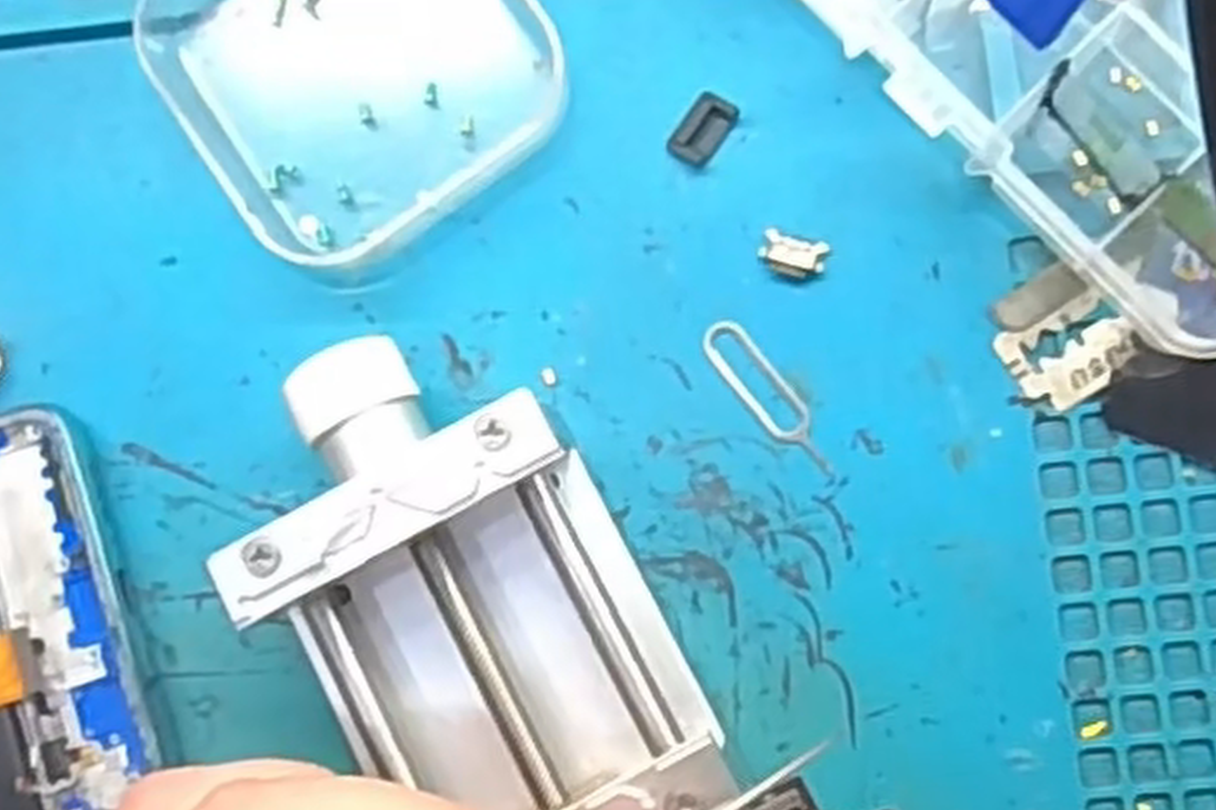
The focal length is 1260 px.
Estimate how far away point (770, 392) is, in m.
0.220
